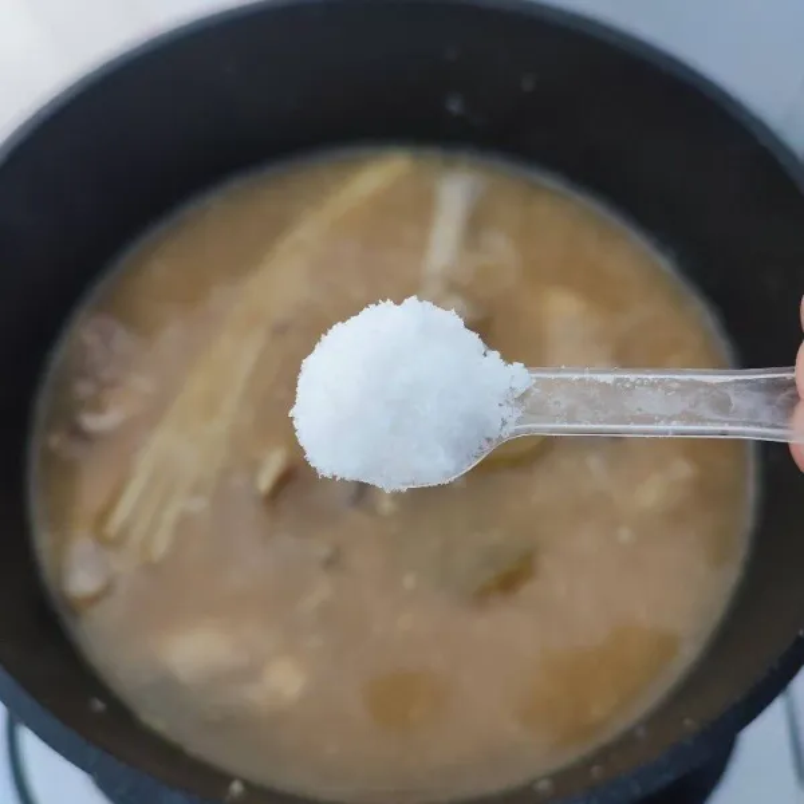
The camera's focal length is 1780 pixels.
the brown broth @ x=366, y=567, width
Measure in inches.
I'd say 8.3 inches.
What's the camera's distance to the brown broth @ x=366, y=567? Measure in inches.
The brown broth @ x=366, y=567 sits about 20.4 inches away.
